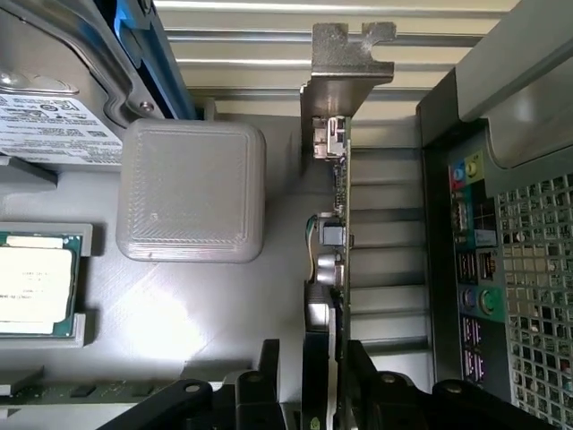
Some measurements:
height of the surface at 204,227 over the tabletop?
0.142m

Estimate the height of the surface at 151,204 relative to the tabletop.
0.141m

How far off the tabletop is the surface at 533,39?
0.103m

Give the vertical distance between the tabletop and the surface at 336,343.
0.086m

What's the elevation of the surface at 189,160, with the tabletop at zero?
0.142m

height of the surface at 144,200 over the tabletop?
0.140m

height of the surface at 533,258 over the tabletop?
0.075m

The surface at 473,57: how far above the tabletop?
0.070m

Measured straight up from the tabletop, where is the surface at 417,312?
0.000m

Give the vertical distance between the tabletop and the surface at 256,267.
0.000m

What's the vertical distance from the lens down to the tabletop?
0.208m

